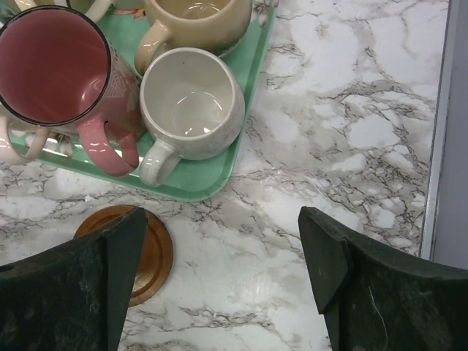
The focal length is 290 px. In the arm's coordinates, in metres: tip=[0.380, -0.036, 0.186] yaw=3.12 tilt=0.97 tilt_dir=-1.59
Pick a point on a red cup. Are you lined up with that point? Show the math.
Red cup: pixel (67, 83)
Going straight down, the gripper lands at: (227, 206)
Gap right in the image ≈ -0.152 m
Gap up in the image ≈ 0.119 m
Image right, in the arm's axes = (cos(yaw), sin(yaw)) = (cos(3.12), sin(3.12)) = (-1.000, 0.022)
Image up, in the arm's axes = (-sin(yaw), cos(yaw)) = (-0.022, -1.000)
Move = gap right × image right + gap up × image up = -0.152 × (-1.000, 0.022) + 0.119 × (-0.022, -1.000) = (0.149, -0.122) m
Goal = tip + move = (0.380, -0.036) + (0.149, -0.122) = (0.529, -0.158) m
Distance to move = √(0.149² + (-0.122)²) = 0.193 m
Lined up (within 0.02 m)? 0.193 ≥ 0.02, so no
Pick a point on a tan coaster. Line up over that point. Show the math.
Tan coaster: pixel (156, 257)
Going straight down, the gripper lands at: (227, 206)
Gap right in the image ≈ -0.077 m
Gap up in the image ≈ -0.053 m
Image right, in the arm's axes = (cos(yaw), sin(yaw)) = (cos(3.12), sin(3.12)) = (-1.000, 0.022)
Image up, in the arm's axes = (-sin(yaw), cos(yaw)) = (-0.022, -1.000)
Move = gap right × image right + gap up × image up = -0.077 × (-1.000, 0.022) + (-0.053) × (-0.022, -1.000) = (0.078, 0.051) m
Goal = tip + move = (0.380, -0.036) + (0.078, 0.051) = (0.458, 0.015) m
Distance to move = √(0.078² + 0.051²) = 0.093 m
Lined up to begin with (within 0.02 m)? 0.093 ≥ 0.02, so no
